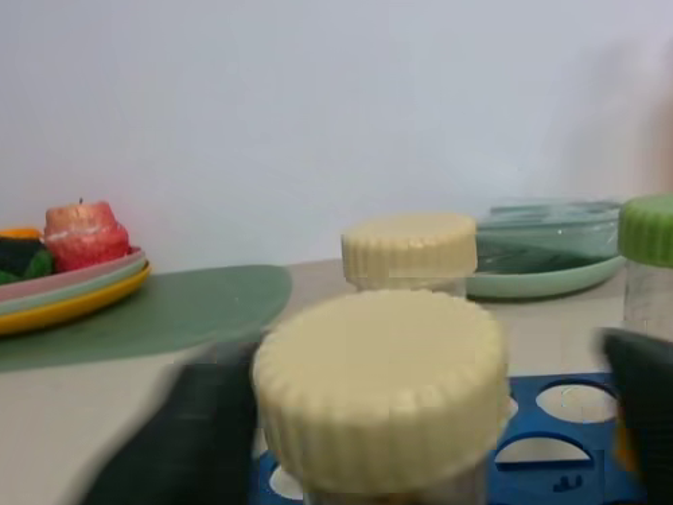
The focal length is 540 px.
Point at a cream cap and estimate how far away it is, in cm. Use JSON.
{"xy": [381, 387], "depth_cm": 6.6}
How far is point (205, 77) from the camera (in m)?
0.517
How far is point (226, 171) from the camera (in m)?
0.546
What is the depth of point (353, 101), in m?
0.526
